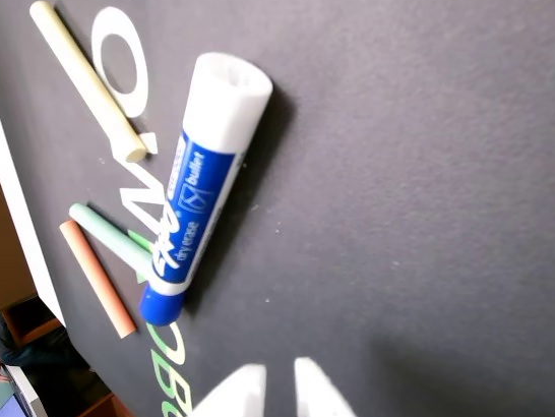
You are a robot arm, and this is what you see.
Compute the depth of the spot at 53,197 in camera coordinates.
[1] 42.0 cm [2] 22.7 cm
2
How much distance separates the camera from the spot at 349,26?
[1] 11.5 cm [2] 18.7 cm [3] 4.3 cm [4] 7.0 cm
4
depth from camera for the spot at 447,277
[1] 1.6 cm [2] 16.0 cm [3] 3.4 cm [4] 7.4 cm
4
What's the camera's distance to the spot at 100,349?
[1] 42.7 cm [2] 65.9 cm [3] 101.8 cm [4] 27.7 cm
4
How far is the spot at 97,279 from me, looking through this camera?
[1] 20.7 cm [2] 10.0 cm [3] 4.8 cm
1
